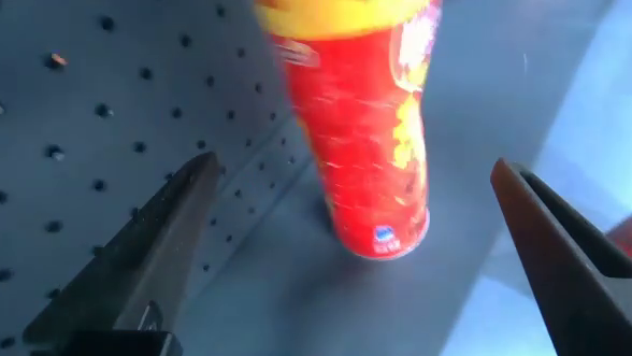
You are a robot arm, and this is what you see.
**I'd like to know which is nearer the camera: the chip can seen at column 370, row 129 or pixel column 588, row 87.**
chip can seen at column 370, row 129

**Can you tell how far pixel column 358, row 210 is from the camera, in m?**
0.190

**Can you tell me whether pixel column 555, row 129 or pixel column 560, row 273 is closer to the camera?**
pixel column 560, row 273

